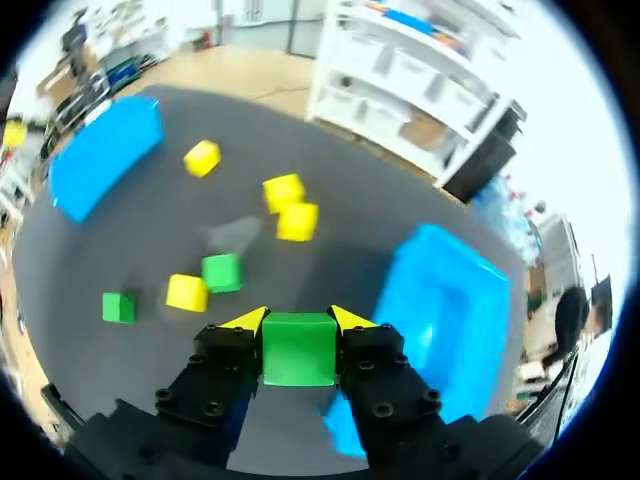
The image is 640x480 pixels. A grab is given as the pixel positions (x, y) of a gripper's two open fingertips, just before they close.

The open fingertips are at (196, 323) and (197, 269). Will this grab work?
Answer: Yes

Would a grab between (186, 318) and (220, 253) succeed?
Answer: Yes

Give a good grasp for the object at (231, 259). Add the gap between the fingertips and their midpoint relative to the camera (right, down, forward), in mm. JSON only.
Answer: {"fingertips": [[198, 267], [218, 311]], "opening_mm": 52, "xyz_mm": [-101, 57, 194]}

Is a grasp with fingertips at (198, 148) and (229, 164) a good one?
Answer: Yes

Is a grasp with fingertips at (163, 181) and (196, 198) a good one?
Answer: No

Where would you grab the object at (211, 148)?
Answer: [[175, 171], [232, 151]]

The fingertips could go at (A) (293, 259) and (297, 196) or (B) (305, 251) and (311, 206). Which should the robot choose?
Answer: B

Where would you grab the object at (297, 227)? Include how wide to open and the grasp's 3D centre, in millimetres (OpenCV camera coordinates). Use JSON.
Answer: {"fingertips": [[270, 224], [321, 228]], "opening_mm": 58, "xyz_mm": [-13, -8, 240]}

